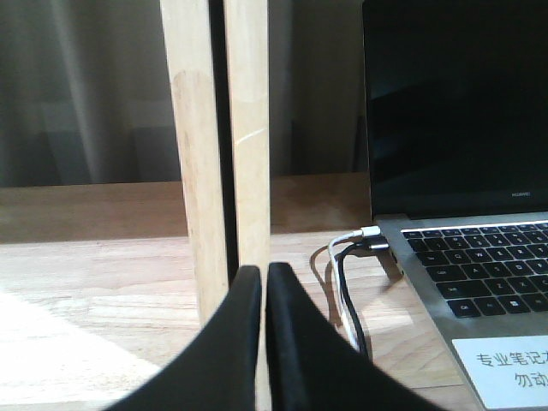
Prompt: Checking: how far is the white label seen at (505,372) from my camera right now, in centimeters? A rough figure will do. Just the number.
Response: 27

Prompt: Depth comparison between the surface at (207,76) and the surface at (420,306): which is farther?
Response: surface at (420,306)

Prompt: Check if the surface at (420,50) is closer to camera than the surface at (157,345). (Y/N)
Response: N

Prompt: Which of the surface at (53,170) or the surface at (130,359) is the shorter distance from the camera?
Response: surface at (130,359)

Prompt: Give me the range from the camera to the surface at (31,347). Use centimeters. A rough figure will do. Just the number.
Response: 30

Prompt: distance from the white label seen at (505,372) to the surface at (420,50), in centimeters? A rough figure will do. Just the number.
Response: 29

